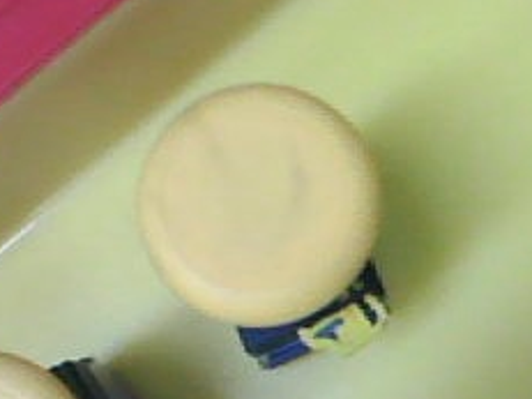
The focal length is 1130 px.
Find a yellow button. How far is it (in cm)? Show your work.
Location: (261, 192)
Edge pixels: (153, 258), (367, 150)
Span in pixels = √((367 − 153)² + (258 − 150)²) = 240 px
Real span ≈ 3.8 cm
Depth = focal length × real span ÷ span in pixels = 1130 × 3.8 ÷ 240 = 17.9 cm
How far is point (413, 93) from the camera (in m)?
0.26
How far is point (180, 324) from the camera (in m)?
0.25
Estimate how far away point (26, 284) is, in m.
0.25
